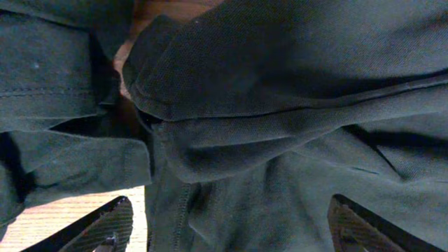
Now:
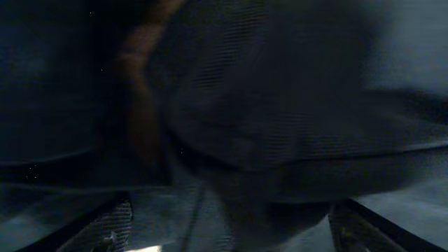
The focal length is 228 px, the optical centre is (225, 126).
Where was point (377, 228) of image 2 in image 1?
on the gripper
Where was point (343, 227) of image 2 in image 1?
on the gripper
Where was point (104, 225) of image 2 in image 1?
on the gripper
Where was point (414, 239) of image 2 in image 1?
on the gripper
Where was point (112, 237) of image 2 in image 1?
on the gripper
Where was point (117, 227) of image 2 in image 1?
on the gripper
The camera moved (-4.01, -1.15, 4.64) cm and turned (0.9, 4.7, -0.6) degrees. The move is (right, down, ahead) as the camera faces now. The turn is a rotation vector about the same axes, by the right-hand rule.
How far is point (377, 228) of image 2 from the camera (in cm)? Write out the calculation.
Same point in image 1: it moves with the camera, so can't triangulate
Depth ≈ 6.5 cm
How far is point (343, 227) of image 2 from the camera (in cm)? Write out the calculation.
Same point in image 1: it moves with the camera, so can't triangulate
Depth ≈ 8.4 cm
